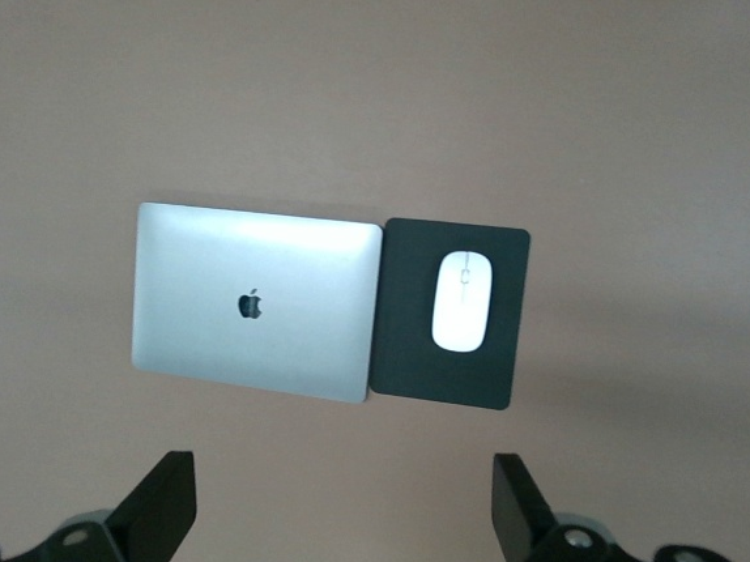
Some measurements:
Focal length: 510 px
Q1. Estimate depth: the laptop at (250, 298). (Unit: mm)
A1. 609 mm.

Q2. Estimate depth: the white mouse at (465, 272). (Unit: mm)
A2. 559 mm.

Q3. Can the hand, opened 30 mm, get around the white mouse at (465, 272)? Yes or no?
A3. No.

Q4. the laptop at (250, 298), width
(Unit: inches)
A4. 8.3 in.

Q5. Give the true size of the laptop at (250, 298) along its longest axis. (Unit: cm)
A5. 30.3 cm.

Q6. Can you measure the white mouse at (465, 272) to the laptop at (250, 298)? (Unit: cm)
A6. 25.6 cm.

